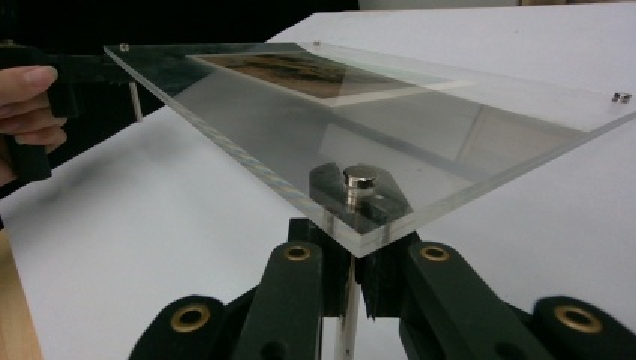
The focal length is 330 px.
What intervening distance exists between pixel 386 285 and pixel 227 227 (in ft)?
0.529

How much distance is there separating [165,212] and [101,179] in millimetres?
122

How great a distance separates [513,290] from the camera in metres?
0.141

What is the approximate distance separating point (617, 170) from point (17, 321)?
1.199 feet

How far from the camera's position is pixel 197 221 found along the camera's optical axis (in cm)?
23.2

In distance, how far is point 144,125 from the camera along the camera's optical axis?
392 mm

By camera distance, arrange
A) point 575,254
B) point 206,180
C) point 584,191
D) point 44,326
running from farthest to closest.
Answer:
1. point 206,180
2. point 44,326
3. point 584,191
4. point 575,254

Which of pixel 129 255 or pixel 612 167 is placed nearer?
pixel 612 167

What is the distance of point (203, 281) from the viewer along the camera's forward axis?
190 mm

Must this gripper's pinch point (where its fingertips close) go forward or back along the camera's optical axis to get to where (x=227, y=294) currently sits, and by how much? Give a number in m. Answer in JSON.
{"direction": "forward", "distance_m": 0.066}

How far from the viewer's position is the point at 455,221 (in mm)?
175

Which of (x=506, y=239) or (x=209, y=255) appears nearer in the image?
(x=506, y=239)

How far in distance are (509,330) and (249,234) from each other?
175 millimetres

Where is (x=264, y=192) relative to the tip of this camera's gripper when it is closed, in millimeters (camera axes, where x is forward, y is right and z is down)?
(123, -47, 3)

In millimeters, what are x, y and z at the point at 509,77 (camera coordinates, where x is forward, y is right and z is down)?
(261, 154, -82)

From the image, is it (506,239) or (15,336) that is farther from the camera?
(15,336)

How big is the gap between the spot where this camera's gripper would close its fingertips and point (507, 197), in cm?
11.5

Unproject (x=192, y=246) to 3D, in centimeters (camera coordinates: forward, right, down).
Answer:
(21.4, -8.2, 4.4)

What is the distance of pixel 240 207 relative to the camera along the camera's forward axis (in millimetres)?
231

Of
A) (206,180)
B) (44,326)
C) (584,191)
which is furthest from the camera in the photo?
(206,180)

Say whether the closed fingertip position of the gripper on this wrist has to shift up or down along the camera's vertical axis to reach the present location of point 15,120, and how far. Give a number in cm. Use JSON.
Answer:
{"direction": "up", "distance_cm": 5.3}

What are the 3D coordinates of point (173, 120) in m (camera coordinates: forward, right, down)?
(0.378, -0.168, -0.069)

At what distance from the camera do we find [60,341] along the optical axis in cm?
18.5

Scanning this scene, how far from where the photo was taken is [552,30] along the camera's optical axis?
29.5 centimetres

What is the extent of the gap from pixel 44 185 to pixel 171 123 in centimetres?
14.6

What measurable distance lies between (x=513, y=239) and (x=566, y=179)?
0.170 ft

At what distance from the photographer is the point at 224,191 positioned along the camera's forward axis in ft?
0.819
